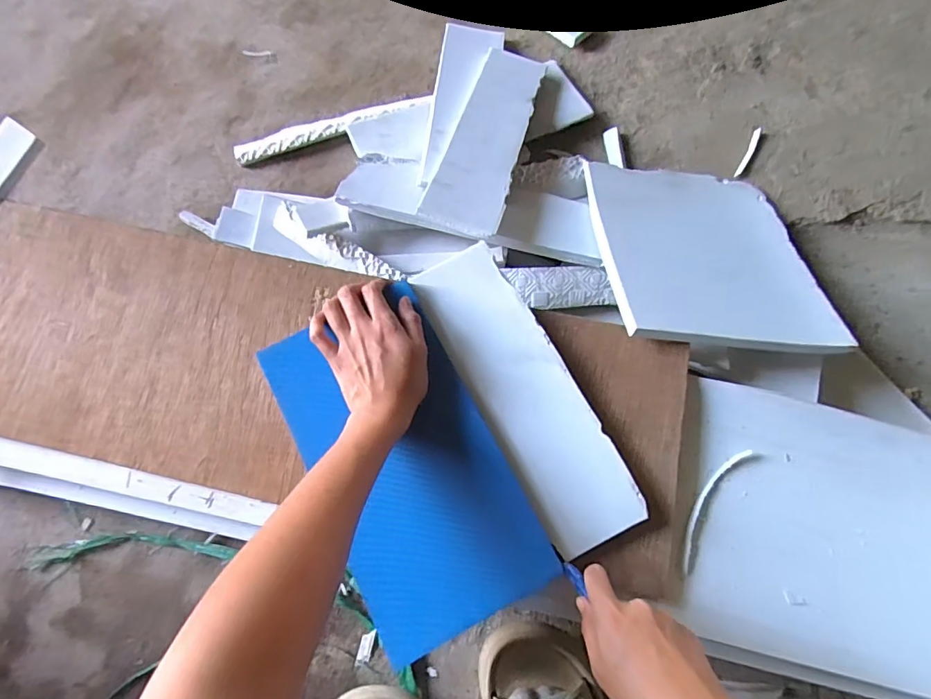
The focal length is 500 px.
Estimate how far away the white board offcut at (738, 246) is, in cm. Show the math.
Edge pixels: (585, 165), (856, 346)
Physical size: about 33.5 cm
Size in pixels = sqrt((856 - 585)^2 + (346 - 165)^2) = 326 px
Depth = focal length * physical size / size in pixels = 500 * 33.5 / 326 = 51.4 cm
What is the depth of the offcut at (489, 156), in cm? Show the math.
Edge pixels: (513, 53), (453, 232)
Physical size: about 20.9 cm
Size in pixels = sqrt((513 - 453)^2 + (232 - 53)^2) = 189 px
Depth = focal length * physical size / size in pixels = 500 * 20.9 / 189 = 55.3 cm
